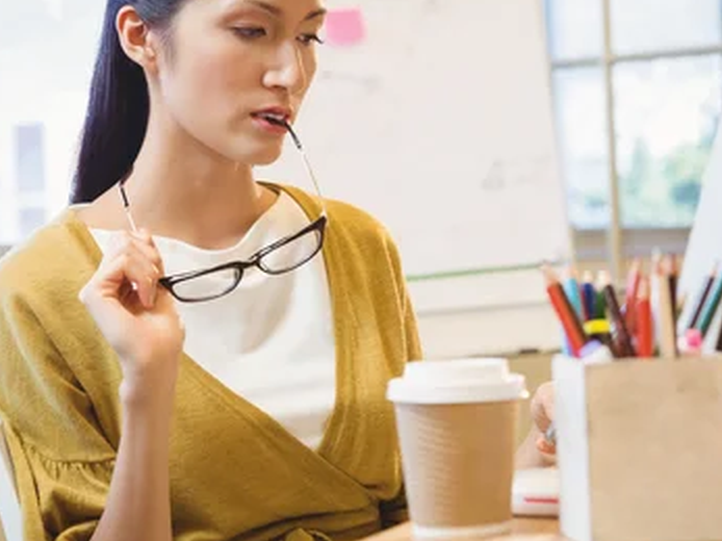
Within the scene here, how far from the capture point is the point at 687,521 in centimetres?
84

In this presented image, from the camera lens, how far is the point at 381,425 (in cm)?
139

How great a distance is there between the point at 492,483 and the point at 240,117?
2.01ft

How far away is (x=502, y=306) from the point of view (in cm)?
268

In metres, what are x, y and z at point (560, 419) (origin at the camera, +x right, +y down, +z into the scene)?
(0.12, 0.09, 0.86)

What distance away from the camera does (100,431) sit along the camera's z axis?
132cm

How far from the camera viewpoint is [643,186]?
2979 millimetres

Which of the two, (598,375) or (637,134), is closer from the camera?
(598,375)

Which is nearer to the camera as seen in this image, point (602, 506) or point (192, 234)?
point (602, 506)

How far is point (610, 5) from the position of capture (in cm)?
290

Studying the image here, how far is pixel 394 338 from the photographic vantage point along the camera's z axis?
4.84ft

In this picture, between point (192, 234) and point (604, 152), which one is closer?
point (192, 234)

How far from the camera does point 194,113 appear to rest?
144 cm

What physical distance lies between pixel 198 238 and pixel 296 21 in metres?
0.24

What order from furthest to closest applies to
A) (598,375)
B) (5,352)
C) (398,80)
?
1. (398,80)
2. (5,352)
3. (598,375)

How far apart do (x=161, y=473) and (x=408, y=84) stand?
1537mm

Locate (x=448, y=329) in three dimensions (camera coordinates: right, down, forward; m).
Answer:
(0.16, 0.11, 2.69)

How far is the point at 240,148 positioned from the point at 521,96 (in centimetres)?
132

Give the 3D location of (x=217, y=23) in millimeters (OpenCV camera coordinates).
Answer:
(-137, -235, 1406)

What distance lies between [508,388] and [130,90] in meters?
0.79

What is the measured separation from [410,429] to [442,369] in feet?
0.15

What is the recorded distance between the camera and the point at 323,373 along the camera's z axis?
1426 millimetres

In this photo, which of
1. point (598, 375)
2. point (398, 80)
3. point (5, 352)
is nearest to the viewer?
point (598, 375)
